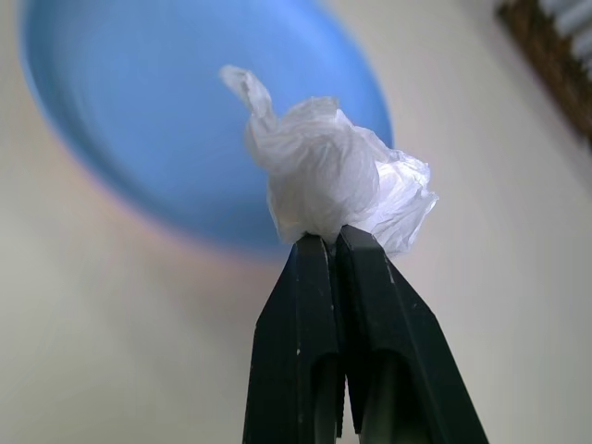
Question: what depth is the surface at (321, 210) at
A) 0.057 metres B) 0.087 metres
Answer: B) 0.087 metres

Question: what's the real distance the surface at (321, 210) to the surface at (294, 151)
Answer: 0.017 metres

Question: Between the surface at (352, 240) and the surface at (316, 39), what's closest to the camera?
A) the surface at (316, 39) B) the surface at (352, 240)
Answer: B) the surface at (352, 240)

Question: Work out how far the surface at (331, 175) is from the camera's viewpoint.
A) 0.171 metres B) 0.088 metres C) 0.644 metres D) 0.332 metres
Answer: B) 0.088 metres

